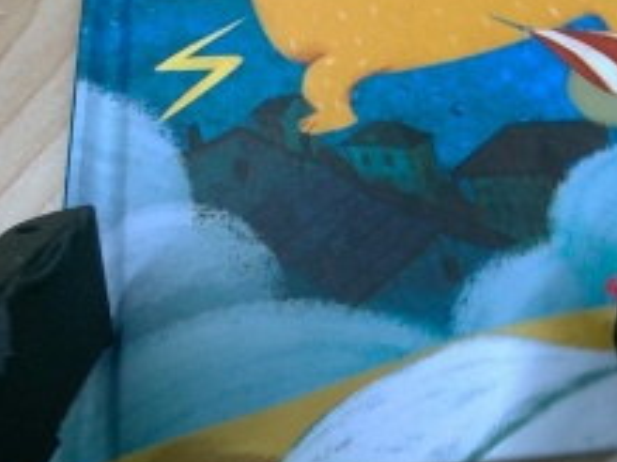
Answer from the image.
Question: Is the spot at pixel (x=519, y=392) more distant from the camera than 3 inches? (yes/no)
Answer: yes

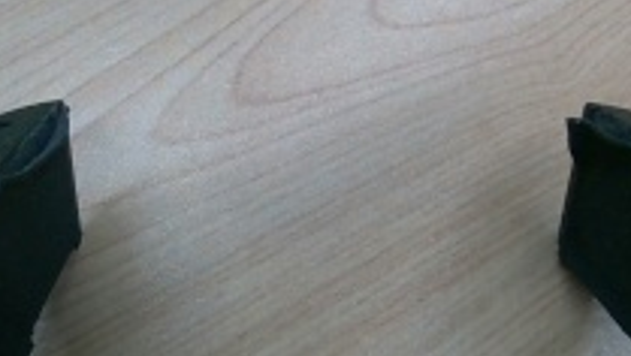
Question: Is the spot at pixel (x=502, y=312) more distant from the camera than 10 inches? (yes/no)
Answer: no

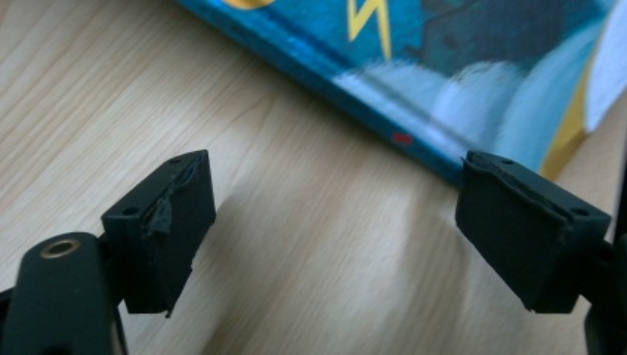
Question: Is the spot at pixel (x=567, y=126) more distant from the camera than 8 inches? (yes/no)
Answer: no

